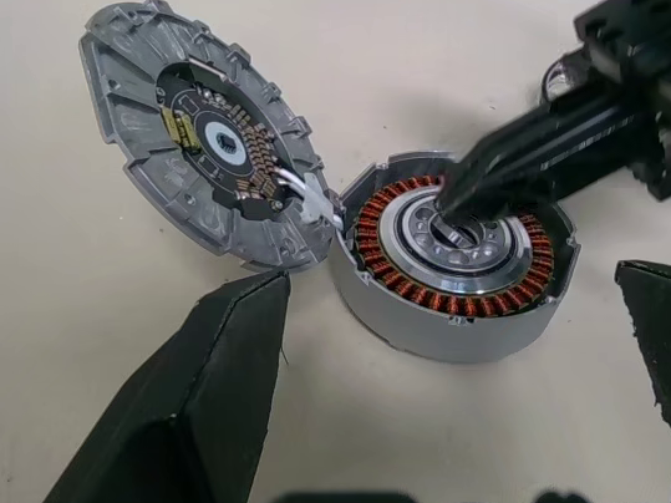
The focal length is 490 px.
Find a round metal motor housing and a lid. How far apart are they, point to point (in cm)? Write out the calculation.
Round metal motor housing: at (416, 329), depth: about 14.1 cm
Lid: at (222, 157), depth: about 12.6 cm
Gap in the image plane: about 6.9 cm
Depth gap = 14.1 - 12.6 = 1.5 cm
Total distance = sqrt(gap in the image plane^2 + depth gap^2) = sqrt(6.9^2 + 1.5^2) = 7.1 cm
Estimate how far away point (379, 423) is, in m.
0.139
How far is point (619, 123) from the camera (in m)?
0.139
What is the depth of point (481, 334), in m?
0.140
